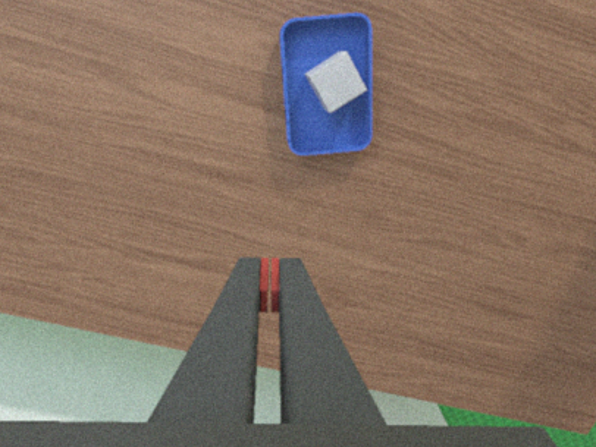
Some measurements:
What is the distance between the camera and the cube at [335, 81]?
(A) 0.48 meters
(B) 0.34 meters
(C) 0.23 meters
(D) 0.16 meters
(B)
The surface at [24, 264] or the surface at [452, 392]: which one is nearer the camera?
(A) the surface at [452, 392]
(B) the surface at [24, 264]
(B)
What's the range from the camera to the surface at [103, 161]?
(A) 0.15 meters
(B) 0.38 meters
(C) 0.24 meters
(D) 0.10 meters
(B)
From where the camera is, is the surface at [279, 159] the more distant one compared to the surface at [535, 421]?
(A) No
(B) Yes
(A)
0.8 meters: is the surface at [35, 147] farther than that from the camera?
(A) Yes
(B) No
(B)
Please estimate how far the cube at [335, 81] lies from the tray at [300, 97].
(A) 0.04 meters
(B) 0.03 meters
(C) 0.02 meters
(A)
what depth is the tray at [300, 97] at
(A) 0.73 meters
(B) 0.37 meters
(B)
